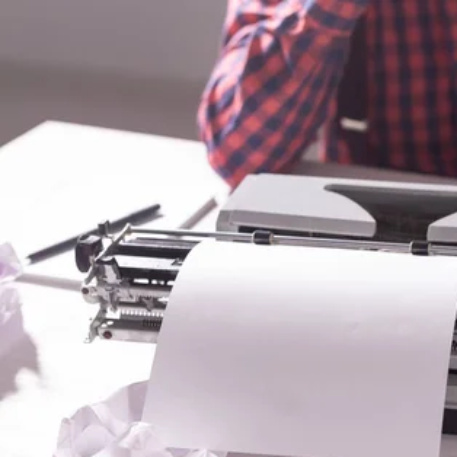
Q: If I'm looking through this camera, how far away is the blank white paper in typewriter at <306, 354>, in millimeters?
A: 1082 millimeters
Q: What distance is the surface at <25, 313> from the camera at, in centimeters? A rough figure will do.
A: 128 centimeters
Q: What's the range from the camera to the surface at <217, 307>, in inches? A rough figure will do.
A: 43 inches
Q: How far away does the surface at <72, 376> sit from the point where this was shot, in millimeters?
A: 1196 millimeters
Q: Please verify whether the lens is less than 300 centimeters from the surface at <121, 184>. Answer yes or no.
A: yes
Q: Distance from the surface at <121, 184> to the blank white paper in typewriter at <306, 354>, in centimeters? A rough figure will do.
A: 51 centimeters
